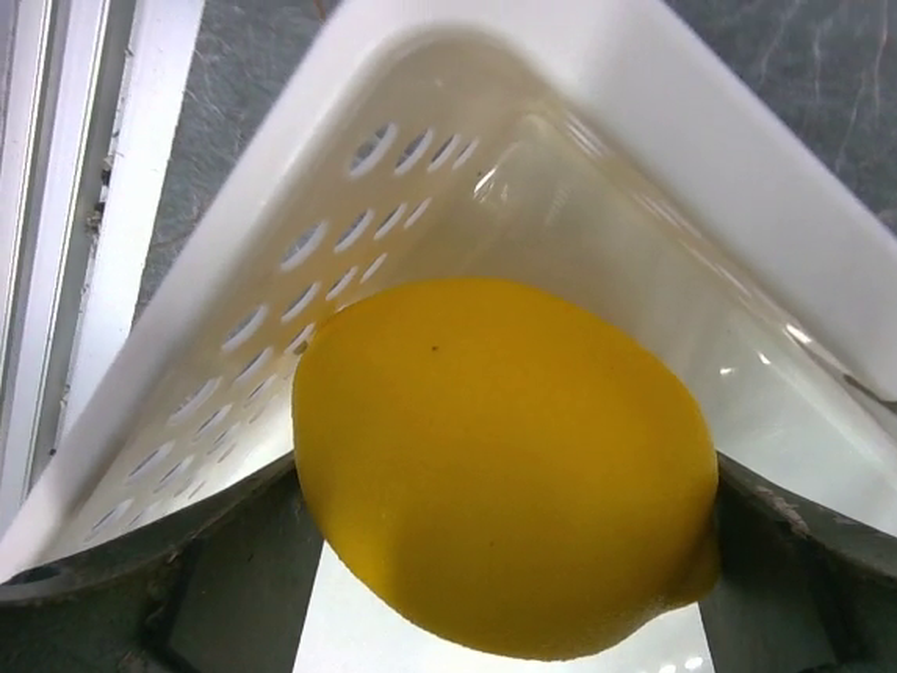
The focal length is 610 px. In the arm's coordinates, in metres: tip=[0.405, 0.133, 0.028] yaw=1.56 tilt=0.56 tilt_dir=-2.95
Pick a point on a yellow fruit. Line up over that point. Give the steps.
Yellow fruit: pixel (501, 454)
Where the gripper would land: (500, 453)
Gap right in the image ≈ 0.006 m
Gap up in the image ≈ 0.022 m
Image right, in the arm's axes = (cos(yaw), sin(yaw)) = (cos(1.56), sin(1.56)) = (0.011, 1.000)
Image up, in the arm's axes = (-sin(yaw), cos(yaw)) = (-1.000, 0.011)
Move = gap right * image right + gap up * image up = 0.006 * (0.011, 1.000) + 0.022 * (-1.000, 0.011) = (-0.022, 0.006) m
New position = tip + move = (0.405, 0.133) + (-0.022, 0.006) = (0.383, 0.139) m
Length of the move = sqrt((-0.022)^2 + 0.006^2) = 0.023 m
Lined up before the move (within 0.02 m)? 0.023 >= 0.02, so no
